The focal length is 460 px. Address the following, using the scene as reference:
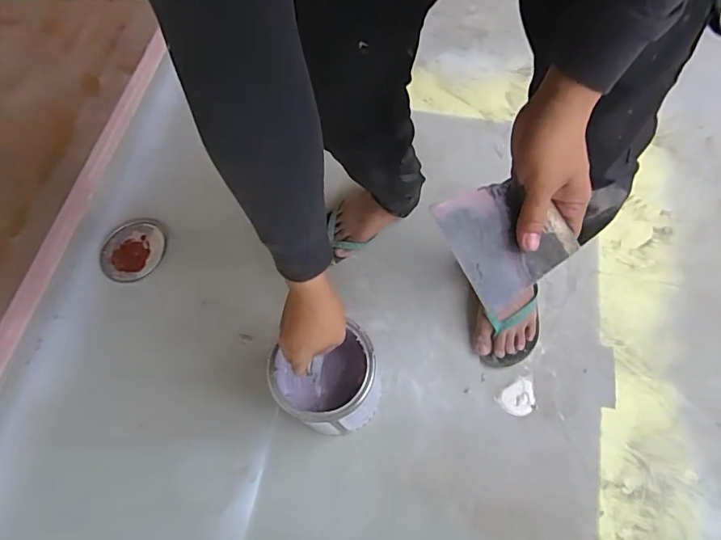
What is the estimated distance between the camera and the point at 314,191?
0.454 m

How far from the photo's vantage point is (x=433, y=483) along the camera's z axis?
31.49 inches

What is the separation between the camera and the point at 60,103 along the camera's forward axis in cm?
107.3

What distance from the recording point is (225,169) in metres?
0.421

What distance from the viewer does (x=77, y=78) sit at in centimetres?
109.4

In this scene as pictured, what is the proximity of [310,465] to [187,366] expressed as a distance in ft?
1.011

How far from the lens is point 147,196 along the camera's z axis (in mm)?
1120

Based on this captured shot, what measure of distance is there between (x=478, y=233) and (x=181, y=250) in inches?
29.95

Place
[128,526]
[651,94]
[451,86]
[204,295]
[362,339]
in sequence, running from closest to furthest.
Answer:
[651,94]
[362,339]
[128,526]
[204,295]
[451,86]

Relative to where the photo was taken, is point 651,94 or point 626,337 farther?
point 626,337

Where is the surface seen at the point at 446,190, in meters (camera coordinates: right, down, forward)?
(0.183, -0.169, 0.985)

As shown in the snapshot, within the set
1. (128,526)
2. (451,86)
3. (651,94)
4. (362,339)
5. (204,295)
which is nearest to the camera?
(651,94)

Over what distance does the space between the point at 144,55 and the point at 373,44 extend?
2.905ft

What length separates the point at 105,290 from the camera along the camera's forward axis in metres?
0.982

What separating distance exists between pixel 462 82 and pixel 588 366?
737 millimetres

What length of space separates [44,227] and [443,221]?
2.917 ft

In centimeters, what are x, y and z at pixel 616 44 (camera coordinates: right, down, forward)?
(20.6, -18.2, 37.5)

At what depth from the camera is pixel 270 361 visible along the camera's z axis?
0.696 m

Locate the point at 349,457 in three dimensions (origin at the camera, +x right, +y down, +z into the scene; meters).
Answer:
(-0.019, 0.329, 0.815)

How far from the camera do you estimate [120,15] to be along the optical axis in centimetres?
116.8

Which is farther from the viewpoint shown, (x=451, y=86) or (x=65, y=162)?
(x=451, y=86)

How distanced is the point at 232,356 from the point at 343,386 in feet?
0.868
